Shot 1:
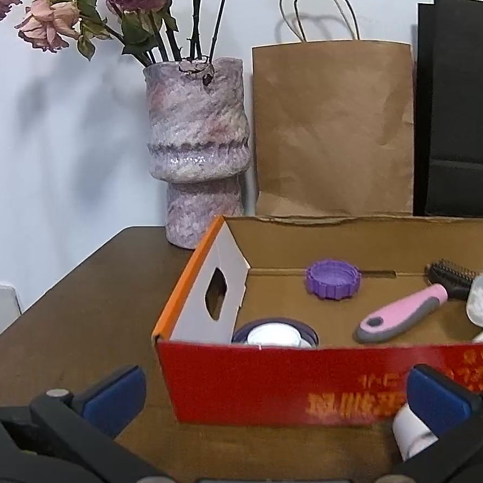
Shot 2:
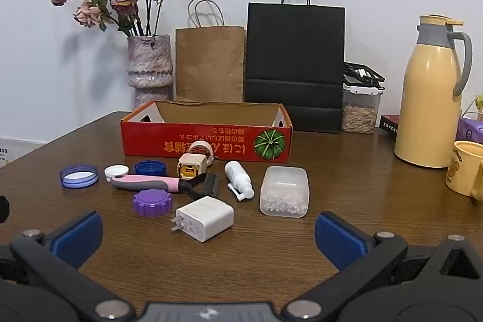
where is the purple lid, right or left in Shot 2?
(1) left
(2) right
(1) left
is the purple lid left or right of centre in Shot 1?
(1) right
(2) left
(1) right
